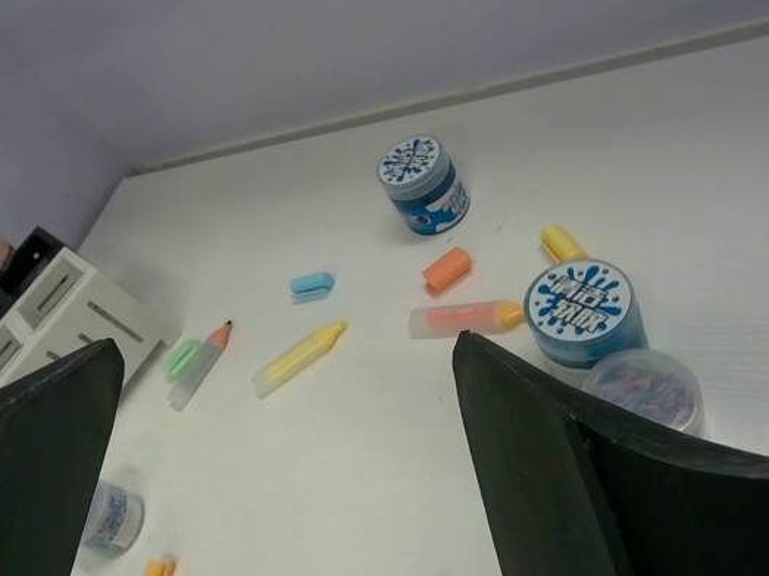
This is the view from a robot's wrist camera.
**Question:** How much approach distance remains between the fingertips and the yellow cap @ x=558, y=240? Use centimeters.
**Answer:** Still 22.2 cm.

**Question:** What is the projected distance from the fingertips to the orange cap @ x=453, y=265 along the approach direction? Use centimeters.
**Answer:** 23.7 cm forward.

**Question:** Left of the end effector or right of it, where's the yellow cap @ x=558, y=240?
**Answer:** Right, that's it.

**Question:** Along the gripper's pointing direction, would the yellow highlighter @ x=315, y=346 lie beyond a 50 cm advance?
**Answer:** No.

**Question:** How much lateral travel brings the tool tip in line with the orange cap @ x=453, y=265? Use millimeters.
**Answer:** 129 mm right, more or less.

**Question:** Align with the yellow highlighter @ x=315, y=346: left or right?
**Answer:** I'm going with right.

